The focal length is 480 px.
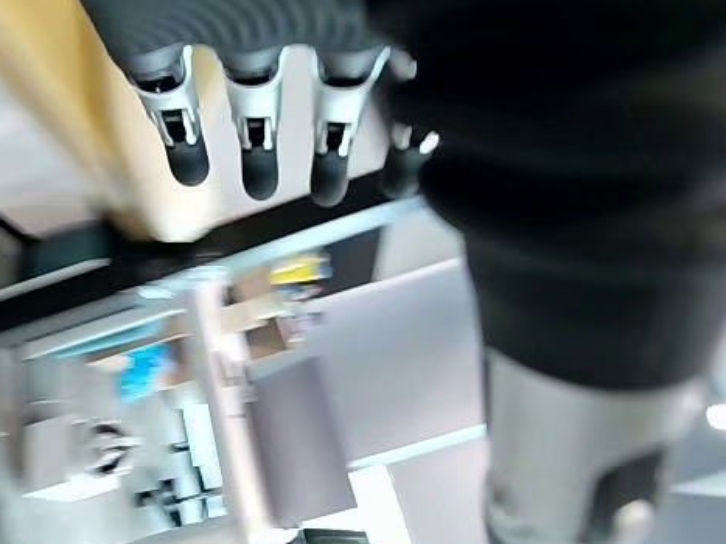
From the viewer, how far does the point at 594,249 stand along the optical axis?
0.216ft

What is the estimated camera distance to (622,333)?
0.080 metres

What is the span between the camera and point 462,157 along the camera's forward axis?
0.065 m

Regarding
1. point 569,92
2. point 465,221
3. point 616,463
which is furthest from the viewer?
point 616,463

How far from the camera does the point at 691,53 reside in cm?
5.0

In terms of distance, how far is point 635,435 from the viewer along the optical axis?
3.73 inches

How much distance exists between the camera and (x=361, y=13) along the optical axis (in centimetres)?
6.6

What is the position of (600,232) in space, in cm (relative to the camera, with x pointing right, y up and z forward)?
(3.0, 0.5, 6.3)

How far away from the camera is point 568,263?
0.069m

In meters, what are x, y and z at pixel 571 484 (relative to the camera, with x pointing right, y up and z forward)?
(0.048, -0.049, 0.115)

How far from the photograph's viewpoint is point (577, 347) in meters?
0.085

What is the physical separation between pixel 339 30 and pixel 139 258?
23.2cm

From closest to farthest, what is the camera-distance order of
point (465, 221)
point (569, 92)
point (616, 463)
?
point (569, 92) < point (465, 221) < point (616, 463)

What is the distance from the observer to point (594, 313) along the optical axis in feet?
0.264

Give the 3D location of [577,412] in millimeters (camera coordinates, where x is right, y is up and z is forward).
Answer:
(44, -29, 103)

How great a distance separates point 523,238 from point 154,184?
7.53 inches

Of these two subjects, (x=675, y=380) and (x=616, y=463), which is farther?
(x=616, y=463)

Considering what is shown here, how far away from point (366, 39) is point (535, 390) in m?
0.072

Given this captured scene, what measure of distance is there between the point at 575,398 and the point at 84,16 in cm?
26.4

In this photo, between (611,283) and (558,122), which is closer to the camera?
(558,122)

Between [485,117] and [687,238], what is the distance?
33 millimetres

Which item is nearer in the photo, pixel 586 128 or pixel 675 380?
pixel 586 128

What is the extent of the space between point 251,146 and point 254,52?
0.266 ft
